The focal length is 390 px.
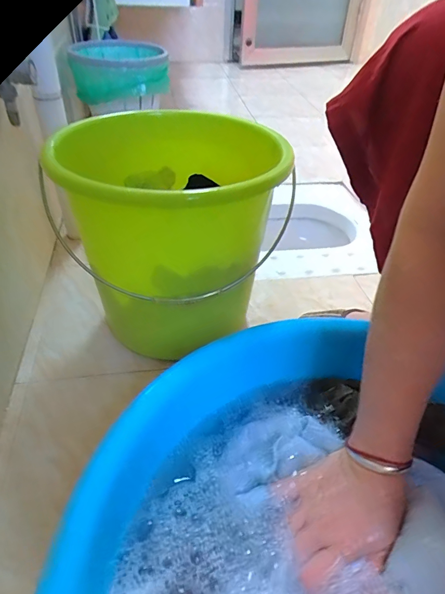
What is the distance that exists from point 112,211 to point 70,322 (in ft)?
1.068

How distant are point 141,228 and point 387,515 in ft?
1.167

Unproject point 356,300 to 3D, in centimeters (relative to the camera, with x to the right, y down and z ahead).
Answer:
(25.6, 0.6, 74.0)

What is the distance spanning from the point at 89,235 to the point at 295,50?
219.7 centimetres

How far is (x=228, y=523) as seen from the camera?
0.340m

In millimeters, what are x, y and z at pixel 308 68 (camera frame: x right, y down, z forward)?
(451, -1205, 2049)

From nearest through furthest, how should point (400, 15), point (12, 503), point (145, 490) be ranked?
point (145, 490)
point (12, 503)
point (400, 15)

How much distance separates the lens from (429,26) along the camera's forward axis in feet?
1.018

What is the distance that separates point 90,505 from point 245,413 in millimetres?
180

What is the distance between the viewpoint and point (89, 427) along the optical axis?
20.77 inches

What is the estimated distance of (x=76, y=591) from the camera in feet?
0.969

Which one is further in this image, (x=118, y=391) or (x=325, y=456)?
(x=118, y=391)

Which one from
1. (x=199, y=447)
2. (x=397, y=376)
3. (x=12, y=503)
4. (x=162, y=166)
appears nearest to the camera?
(x=397, y=376)

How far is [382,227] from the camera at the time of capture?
397 millimetres

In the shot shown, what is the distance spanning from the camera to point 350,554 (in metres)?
0.323

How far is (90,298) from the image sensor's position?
739 mm

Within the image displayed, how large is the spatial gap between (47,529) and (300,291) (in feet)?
1.823

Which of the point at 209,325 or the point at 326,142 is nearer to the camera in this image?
the point at 209,325

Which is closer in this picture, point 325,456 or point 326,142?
point 325,456

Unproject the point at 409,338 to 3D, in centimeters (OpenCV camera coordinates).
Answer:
(14.7, 3.3, 30.4)

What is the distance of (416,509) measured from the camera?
34.5 cm

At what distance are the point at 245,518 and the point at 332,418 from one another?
0.142 metres

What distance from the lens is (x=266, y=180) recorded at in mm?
433
